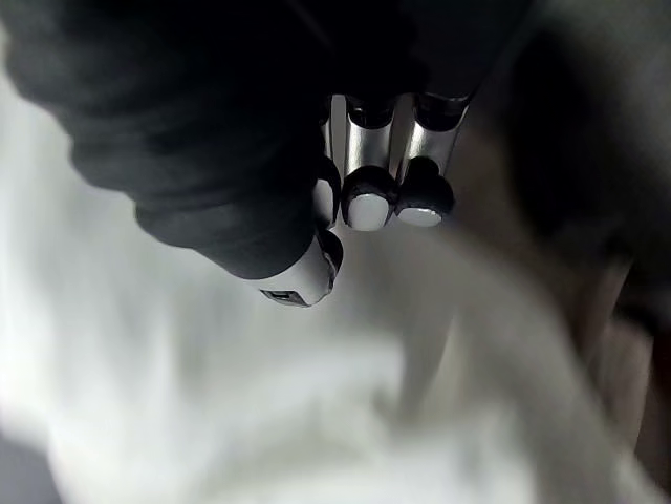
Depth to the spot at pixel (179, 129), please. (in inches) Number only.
1.8
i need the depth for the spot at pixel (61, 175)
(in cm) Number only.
15.6
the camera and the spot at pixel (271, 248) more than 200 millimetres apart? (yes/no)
No
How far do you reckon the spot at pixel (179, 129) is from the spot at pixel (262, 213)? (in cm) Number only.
2.2
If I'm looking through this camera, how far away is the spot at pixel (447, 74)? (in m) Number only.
0.086
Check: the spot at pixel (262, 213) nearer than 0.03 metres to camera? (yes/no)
No
